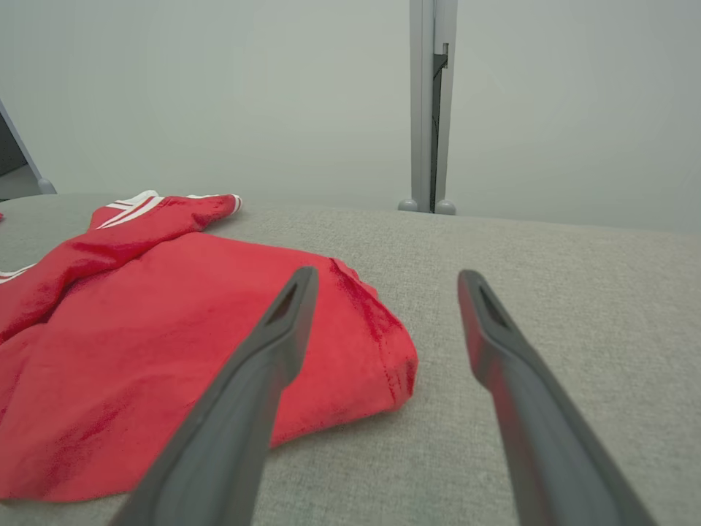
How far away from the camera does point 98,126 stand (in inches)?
31.98

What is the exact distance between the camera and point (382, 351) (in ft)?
0.571

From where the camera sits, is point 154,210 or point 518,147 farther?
point 518,147

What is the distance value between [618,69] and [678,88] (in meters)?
0.087

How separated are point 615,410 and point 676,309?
0.113 meters

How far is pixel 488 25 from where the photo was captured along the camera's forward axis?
47.8cm

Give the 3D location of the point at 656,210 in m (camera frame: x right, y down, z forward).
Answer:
(0.505, -0.088, 0.528)

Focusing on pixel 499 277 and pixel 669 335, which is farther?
pixel 499 277

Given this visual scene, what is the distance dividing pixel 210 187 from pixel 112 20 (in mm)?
333

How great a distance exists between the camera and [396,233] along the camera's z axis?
0.340 metres

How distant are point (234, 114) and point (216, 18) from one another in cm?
15.3

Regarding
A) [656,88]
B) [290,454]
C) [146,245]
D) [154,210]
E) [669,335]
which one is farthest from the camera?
[656,88]

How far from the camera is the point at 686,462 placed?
14.2 centimetres

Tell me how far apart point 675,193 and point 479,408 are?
1.932 feet

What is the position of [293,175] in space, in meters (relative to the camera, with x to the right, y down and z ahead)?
(-0.111, -0.173, 0.721)

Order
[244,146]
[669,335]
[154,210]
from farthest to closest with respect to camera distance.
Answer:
[244,146] > [154,210] > [669,335]

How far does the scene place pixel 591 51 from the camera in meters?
0.449

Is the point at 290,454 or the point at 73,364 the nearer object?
the point at 290,454

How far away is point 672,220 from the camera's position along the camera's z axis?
1.732ft

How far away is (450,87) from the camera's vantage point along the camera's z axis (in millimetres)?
542

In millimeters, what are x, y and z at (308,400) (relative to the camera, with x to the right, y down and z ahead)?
(-20, 65, 171)

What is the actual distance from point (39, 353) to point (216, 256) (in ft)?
0.375

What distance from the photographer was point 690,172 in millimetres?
481
